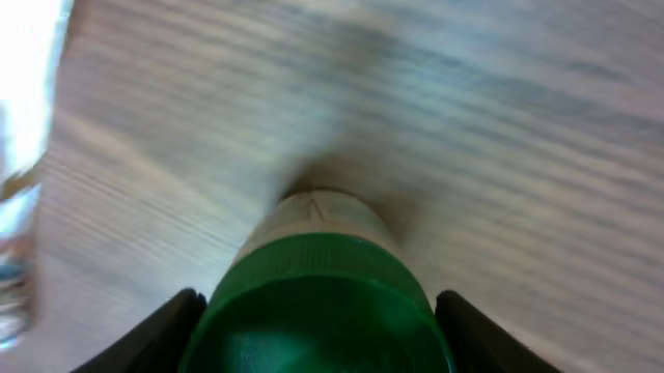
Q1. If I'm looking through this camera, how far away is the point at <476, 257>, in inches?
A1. 6.3

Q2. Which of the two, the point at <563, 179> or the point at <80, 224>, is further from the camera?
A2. point at <80, 224>

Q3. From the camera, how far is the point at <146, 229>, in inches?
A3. 6.7

